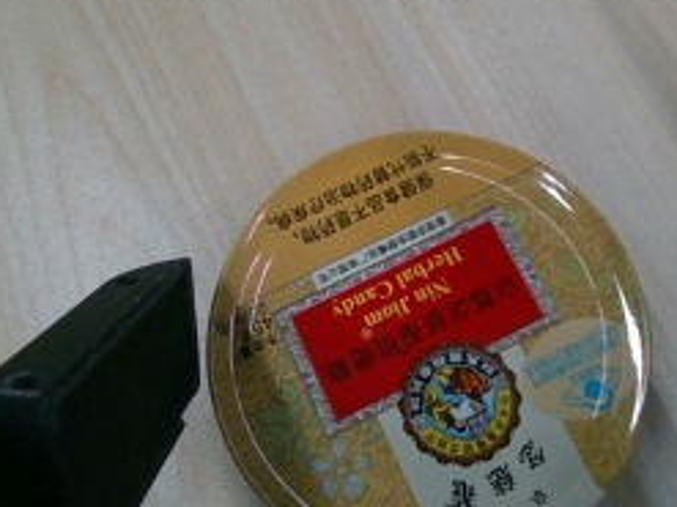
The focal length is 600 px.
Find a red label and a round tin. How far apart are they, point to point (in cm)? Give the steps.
Red label: pixel (450, 297), depth ≈ 9.6 cm
Round tin: pixel (428, 343), depth ≈ 9.4 cm
Difference in the image plane ≈ 0.8 cm
Depth difference = 9.6 − 9.4 = 0.2 cm
Distance = √(difference in the image plane² + depth difference²) = √(0.8² + 0.2²) = 0.8 cm
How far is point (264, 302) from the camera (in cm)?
9.6
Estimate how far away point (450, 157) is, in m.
0.102
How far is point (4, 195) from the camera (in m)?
0.128
